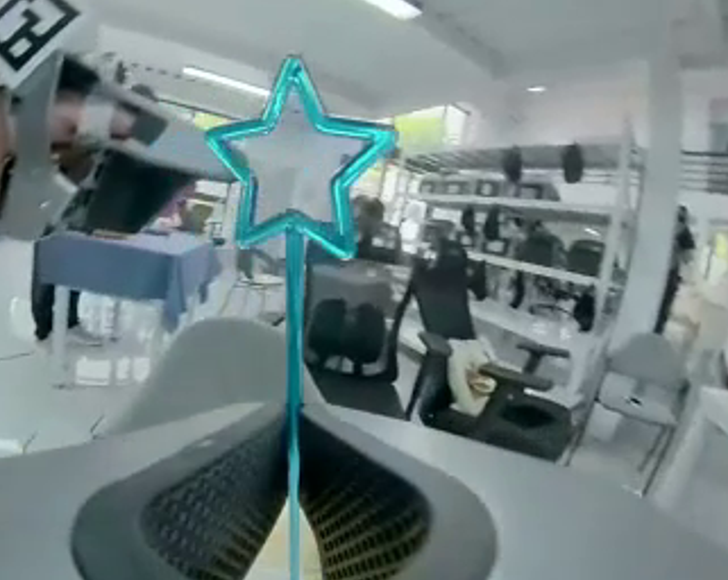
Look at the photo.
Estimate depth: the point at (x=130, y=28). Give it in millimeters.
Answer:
approx. 2576 millimeters
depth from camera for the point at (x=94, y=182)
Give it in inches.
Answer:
approx. 6.5 inches
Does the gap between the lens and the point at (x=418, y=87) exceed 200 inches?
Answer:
nope
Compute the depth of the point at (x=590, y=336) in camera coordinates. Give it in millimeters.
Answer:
approx. 2021 millimeters
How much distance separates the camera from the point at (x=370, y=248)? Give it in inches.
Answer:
approx. 60.1 inches
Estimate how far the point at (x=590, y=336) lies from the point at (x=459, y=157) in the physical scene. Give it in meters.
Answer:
approx. 1.863 meters
